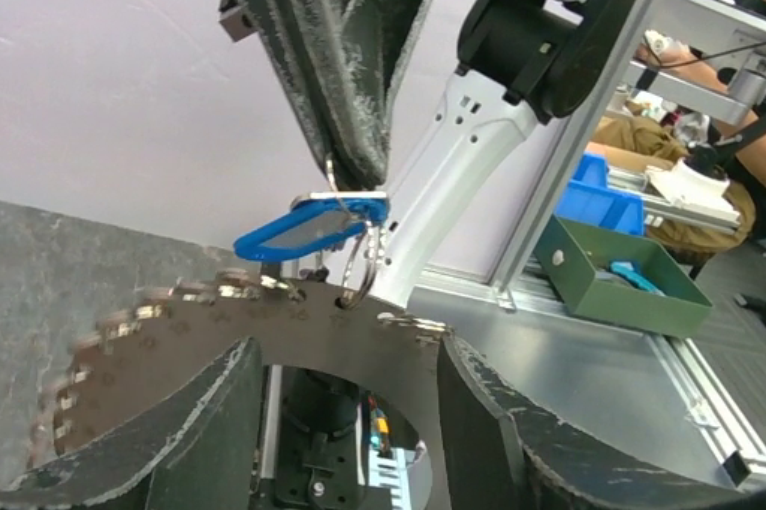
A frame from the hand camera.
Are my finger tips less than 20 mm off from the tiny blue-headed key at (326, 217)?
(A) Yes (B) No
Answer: B
